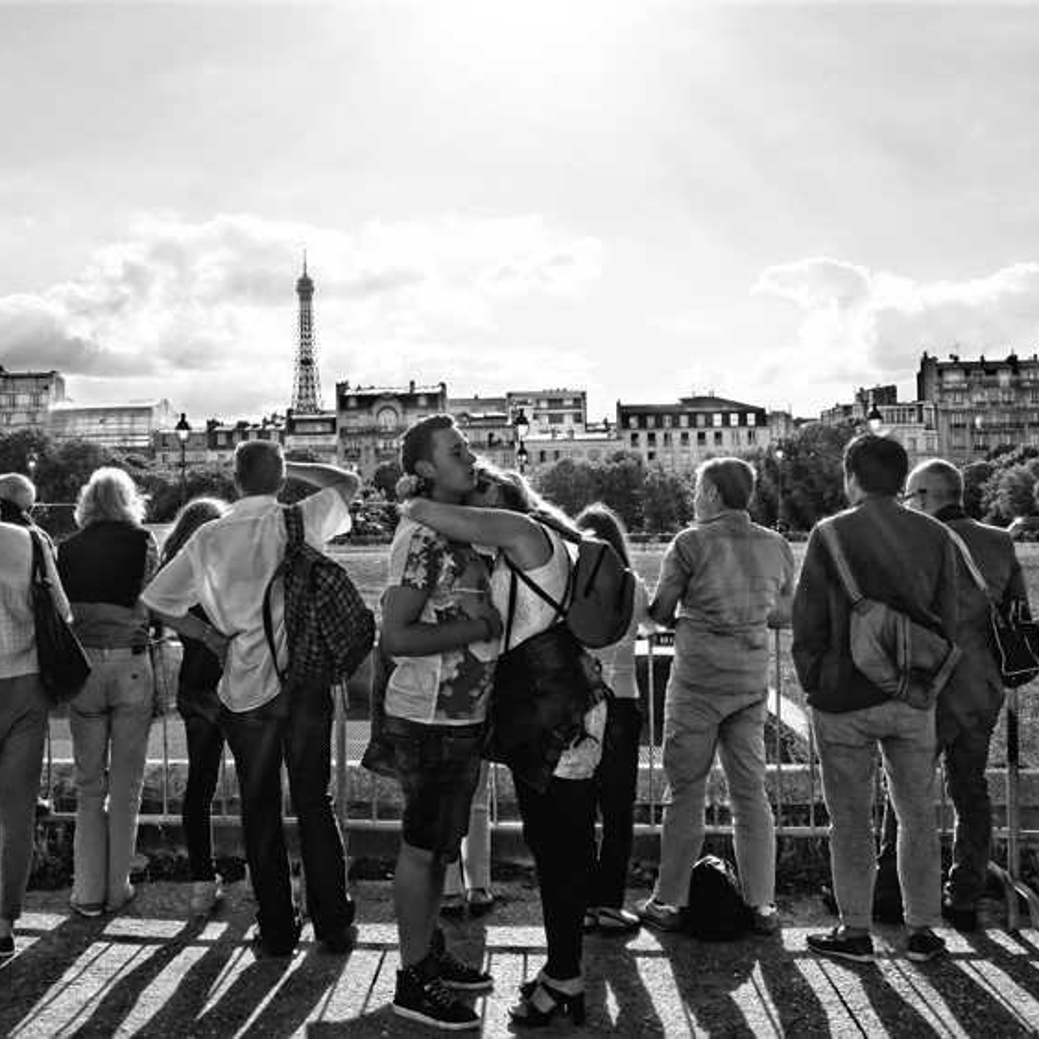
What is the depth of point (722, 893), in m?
5.043
